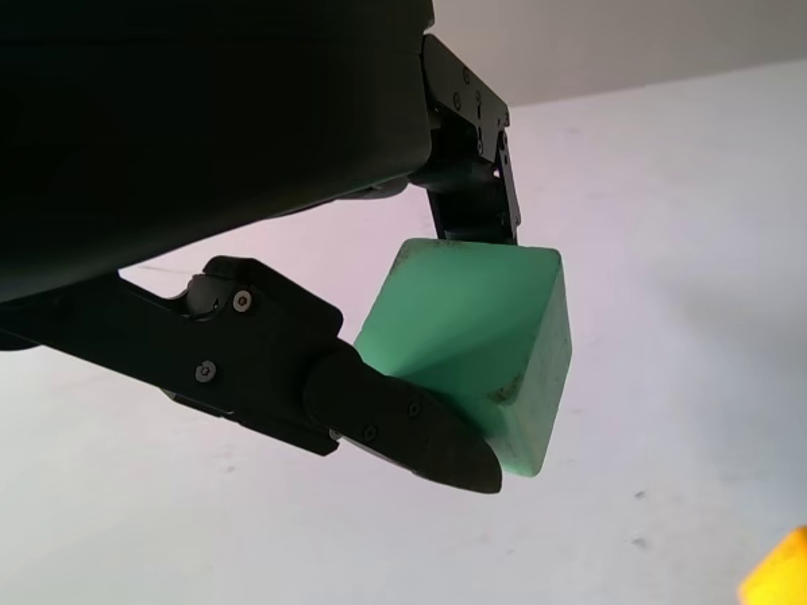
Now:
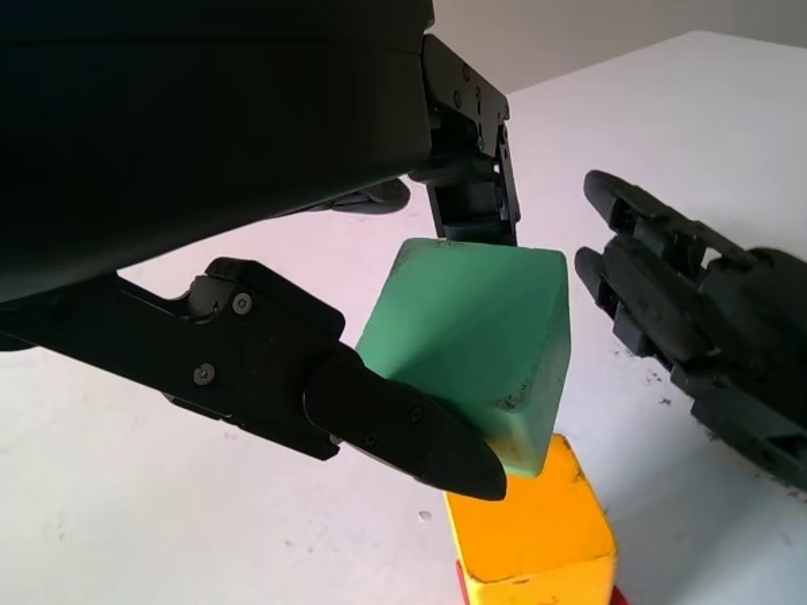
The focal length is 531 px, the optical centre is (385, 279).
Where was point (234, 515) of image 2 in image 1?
[414, 501]
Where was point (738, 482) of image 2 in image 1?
out of view
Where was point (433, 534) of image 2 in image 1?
[648, 582]
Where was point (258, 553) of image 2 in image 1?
[444, 550]
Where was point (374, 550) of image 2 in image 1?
[578, 582]
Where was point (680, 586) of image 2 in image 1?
out of view
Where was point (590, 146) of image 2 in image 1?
out of view
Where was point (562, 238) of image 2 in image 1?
[792, 270]
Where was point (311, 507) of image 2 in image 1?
[503, 514]
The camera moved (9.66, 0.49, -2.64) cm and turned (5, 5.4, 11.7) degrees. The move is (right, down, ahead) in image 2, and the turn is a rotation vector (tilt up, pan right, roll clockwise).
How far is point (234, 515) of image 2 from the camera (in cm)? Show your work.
Same point in image 1: (414, 501)
Lens distortion: small
With the camera's turn undone = (414, 501) rotated by (-5, -5.4, -11.7) degrees = (415, 550)
Parallax in x = 415 - 234 = 181 px
Pixels from centre = 415 - 385 = 30 px
Depth = (focal length * move right - pixels from centre * move ahead) / parallax = (531 * 9.66 - 30 * (-2.64)) / 181 = (5129.46 - (-79.2)) / 181 = 5208.66 / 181 = 28.8 cm
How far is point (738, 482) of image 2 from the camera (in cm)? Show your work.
Same point in image 1: out of view, so can't triangulate
Estimated depth: about 24.7 cm
